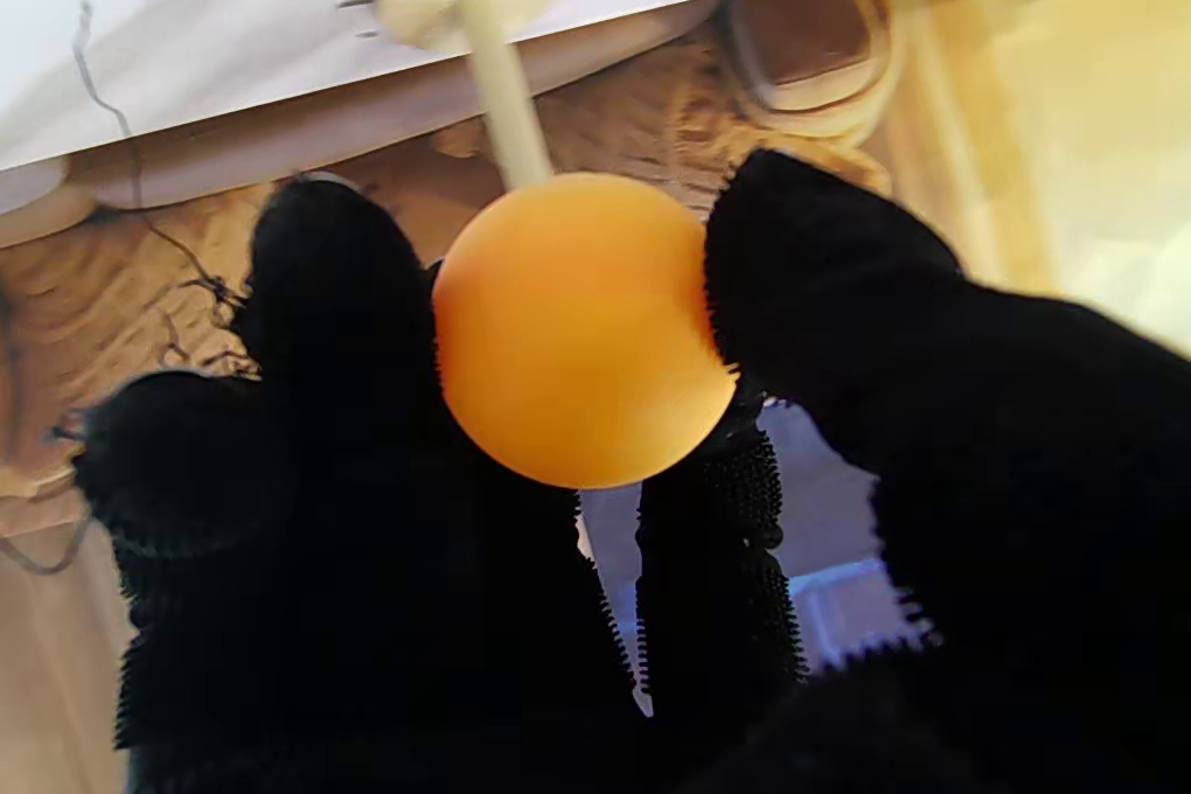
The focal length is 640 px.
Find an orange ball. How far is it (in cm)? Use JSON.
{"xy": [587, 381], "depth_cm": 8.9}
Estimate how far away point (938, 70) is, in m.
0.465
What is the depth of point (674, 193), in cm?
46.6
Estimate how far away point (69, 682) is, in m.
0.517
